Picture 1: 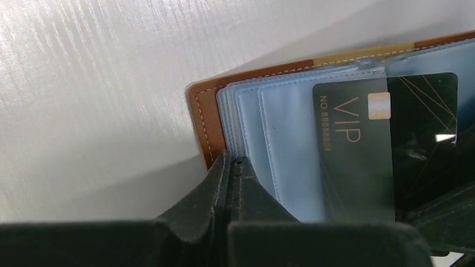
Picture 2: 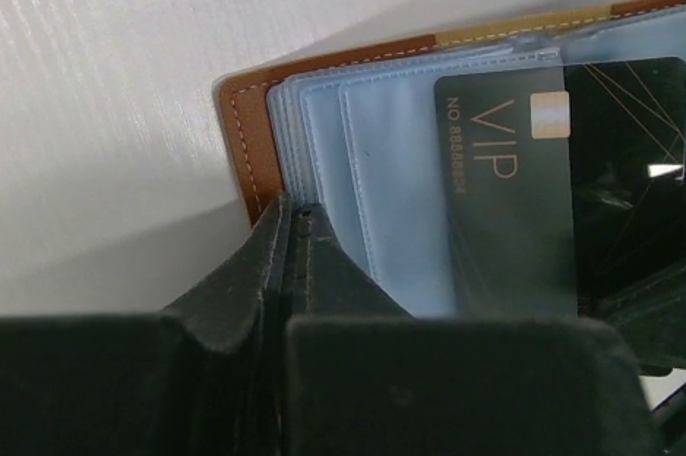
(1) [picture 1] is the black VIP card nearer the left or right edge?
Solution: right
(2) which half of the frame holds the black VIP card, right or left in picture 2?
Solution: right
